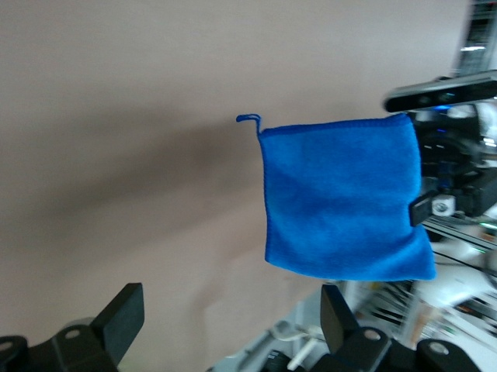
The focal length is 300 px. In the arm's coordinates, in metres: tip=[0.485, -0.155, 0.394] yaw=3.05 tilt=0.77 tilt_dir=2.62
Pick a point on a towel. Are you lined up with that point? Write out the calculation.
Towel: pixel (342, 180)
Going straight down, the gripper lands at: (66, 160)
Gap right in the image: about 0.171 m
Gap up in the image: about 0.016 m, ignoring height (the point only appears below the landing spot because of the viewpoint)
Image right, in the arm's axes = (cos(yaw), sin(yaw)) = (cos(3.05), sin(3.05)) = (-0.996, 0.091)
Image up, in the arm's axes = (-sin(yaw), cos(yaw)) = (-0.091, -0.996)
Move = gap right * image right + gap up * image up = 0.171 * (-0.996, 0.091) + 0.016 * (-0.091, -0.996) = (-0.172, 0.000) m
Target = tip + move = (0.485, -0.155) + (-0.172, 0.000) = (0.313, -0.155) m
Distance to move = sqrt((-0.172)^2 + 0.000^2) = 0.172 m
Lined up (within 0.02 m)? 0.172 >= 0.02, so no
